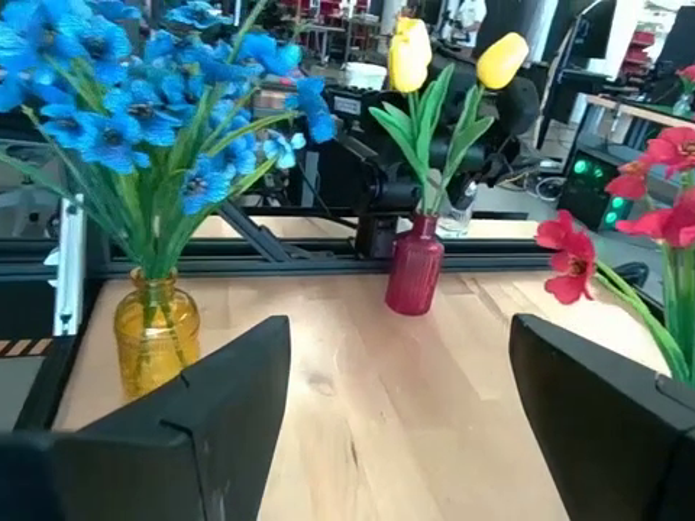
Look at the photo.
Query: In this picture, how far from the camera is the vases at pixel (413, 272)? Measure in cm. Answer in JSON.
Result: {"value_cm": 56.1}
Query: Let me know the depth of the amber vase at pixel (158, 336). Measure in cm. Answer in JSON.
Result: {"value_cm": 37.1}
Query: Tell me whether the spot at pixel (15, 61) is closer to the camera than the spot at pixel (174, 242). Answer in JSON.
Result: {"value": true}
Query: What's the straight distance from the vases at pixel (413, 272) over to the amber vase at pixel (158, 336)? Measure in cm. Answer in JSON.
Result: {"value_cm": 29.9}
